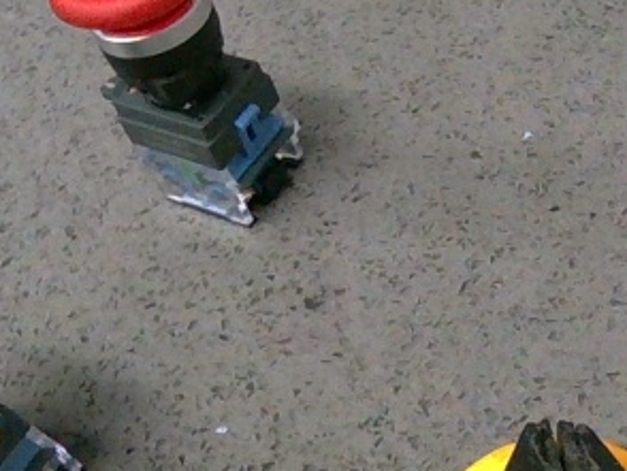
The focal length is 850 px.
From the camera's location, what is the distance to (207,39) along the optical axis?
0.217 metres

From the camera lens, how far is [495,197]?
240 millimetres

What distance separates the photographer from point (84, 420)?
228 mm

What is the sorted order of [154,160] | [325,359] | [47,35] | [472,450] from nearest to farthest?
1. [472,450]
2. [325,359]
3. [154,160]
4. [47,35]

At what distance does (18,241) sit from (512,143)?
0.503ft

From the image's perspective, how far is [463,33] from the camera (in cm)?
28.8

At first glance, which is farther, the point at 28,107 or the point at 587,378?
the point at 28,107

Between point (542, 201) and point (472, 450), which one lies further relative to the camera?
point (542, 201)

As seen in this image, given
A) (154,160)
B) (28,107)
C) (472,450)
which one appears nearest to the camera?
(472,450)

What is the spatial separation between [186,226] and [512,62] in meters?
0.116

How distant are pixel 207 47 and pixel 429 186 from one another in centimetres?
7.4

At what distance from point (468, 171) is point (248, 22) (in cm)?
11.6

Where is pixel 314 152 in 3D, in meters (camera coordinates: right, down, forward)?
(0.001, -0.026, 0.269)

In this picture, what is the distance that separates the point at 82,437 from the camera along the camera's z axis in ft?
0.737

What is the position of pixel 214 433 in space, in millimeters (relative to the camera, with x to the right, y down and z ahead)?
(-24, 49, 216)

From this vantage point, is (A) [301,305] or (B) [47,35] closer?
(A) [301,305]

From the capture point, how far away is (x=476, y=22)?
11.42 inches

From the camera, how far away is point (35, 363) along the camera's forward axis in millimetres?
244

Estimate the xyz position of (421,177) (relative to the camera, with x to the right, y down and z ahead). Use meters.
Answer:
(0.032, -0.017, 0.252)

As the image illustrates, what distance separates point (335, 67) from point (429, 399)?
0.133m

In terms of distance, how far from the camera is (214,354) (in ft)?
0.756

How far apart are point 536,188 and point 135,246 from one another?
0.390ft

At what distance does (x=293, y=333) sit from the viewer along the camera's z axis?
0.228 m
